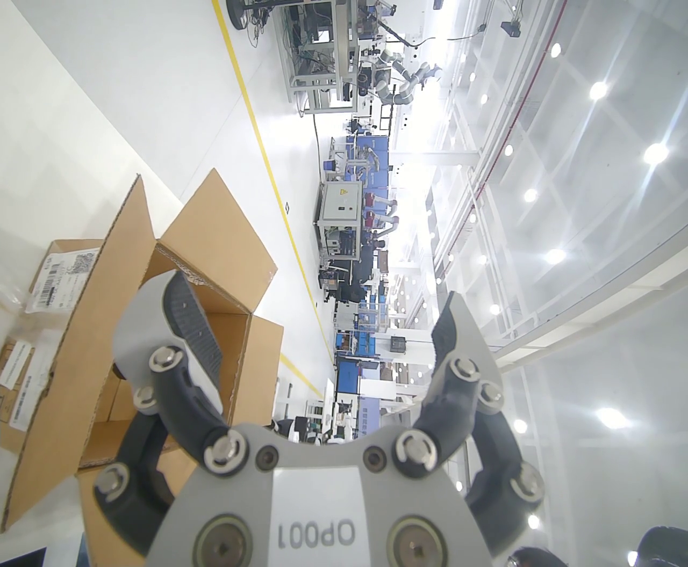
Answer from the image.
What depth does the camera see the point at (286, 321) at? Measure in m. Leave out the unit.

3.478

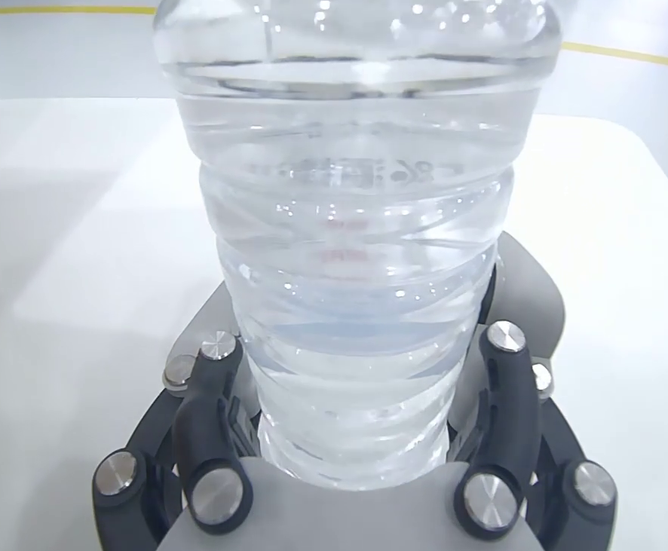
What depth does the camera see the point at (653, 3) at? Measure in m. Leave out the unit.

1.922

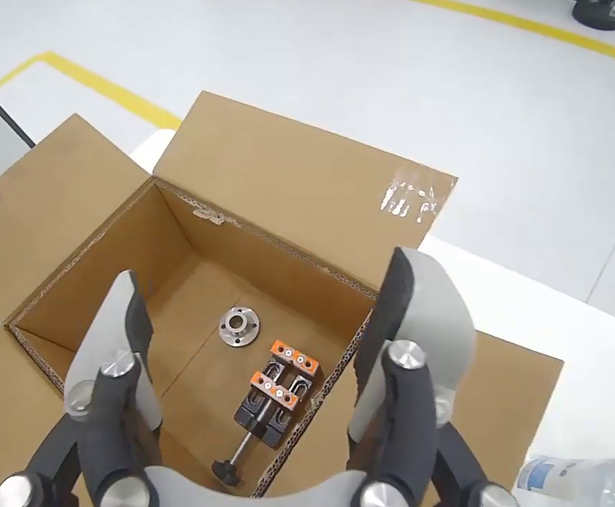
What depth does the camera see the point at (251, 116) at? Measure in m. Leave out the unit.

0.389

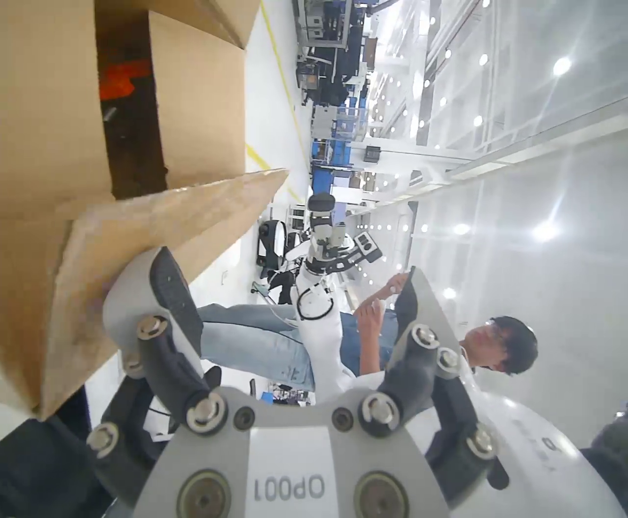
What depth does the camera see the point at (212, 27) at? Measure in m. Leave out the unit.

0.210

